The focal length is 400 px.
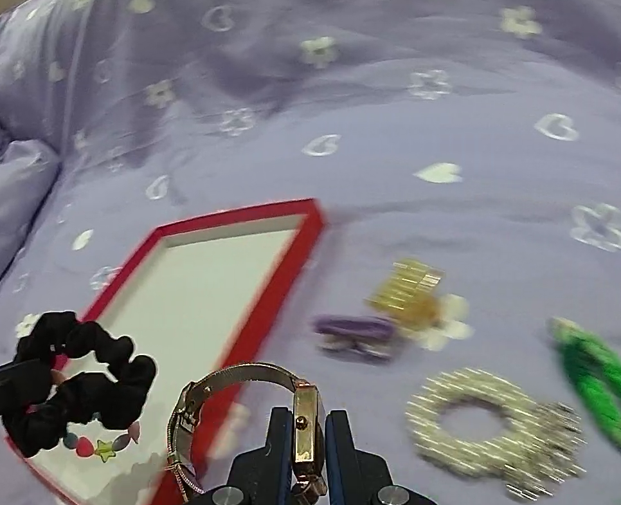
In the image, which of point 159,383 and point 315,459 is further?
point 159,383

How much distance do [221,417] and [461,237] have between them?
0.648ft

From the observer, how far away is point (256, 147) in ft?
1.52

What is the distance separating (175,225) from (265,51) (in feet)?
0.81

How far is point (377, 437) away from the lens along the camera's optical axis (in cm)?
17.9

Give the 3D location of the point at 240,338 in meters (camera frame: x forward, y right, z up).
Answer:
(0.234, -0.043, -0.051)

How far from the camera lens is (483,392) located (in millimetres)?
170

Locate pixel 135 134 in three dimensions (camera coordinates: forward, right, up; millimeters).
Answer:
(551, -265, 191)

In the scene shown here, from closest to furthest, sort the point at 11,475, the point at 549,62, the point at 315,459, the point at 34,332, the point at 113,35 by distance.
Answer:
the point at 315,459 → the point at 34,332 → the point at 11,475 → the point at 549,62 → the point at 113,35

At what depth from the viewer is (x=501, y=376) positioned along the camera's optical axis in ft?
0.59

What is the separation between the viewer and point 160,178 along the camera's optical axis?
51.5cm

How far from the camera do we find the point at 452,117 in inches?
14.59

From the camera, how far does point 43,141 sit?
26.73 inches

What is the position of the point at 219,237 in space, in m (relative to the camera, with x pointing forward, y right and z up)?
(0.398, -0.092, 0.017)

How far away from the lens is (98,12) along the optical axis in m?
0.48

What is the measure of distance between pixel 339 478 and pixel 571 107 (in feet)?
1.35

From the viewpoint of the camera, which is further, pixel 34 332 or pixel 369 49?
pixel 369 49

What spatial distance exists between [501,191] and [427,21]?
0.839 ft

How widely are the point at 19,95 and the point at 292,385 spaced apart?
872mm

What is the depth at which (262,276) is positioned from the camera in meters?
0.32

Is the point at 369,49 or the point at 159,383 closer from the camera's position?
the point at 159,383

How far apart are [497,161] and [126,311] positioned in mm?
376

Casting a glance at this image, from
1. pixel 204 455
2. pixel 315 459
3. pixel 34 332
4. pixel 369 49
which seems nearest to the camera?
pixel 315 459
